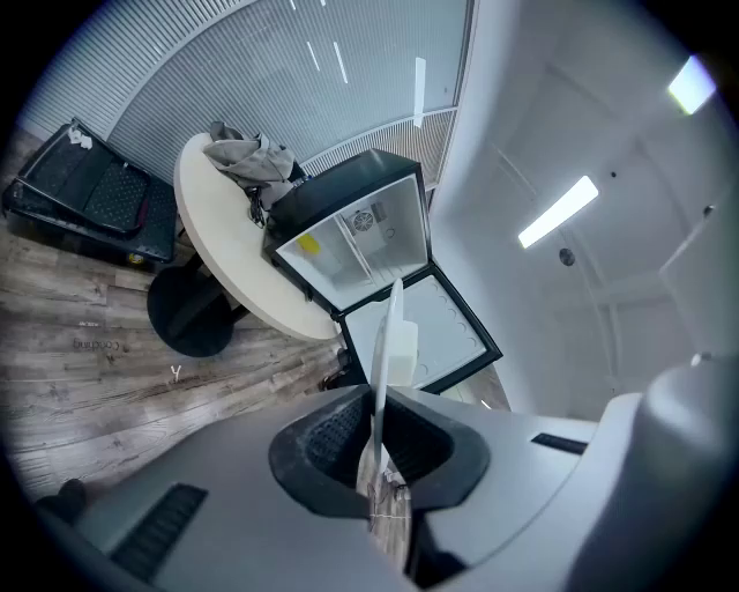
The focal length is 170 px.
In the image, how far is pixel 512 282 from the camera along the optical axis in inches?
103.02

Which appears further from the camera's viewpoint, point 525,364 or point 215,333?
point 525,364

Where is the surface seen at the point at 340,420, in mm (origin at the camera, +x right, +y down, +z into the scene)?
(-15, 59, 74)

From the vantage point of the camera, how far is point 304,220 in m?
0.390

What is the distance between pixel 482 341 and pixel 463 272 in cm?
281.6

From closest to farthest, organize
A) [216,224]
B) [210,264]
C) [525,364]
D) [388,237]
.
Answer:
1. [210,264]
2. [216,224]
3. [388,237]
4. [525,364]

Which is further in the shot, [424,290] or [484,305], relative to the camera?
[484,305]

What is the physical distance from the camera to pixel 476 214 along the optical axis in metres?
2.817

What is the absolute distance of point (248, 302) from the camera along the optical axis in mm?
311

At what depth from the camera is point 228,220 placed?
32.4cm

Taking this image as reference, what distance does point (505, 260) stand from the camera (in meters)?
2.685

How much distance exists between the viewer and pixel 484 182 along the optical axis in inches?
89.62

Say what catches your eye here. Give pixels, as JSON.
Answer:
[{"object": "plate", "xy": [385, 346]}]

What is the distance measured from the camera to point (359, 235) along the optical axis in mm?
702

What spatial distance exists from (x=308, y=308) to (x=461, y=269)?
304.4 cm

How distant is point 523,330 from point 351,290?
3251 mm

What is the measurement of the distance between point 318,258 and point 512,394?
359.2 cm

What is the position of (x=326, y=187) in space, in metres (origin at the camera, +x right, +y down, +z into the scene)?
(-0.134, -0.328, 0.458)
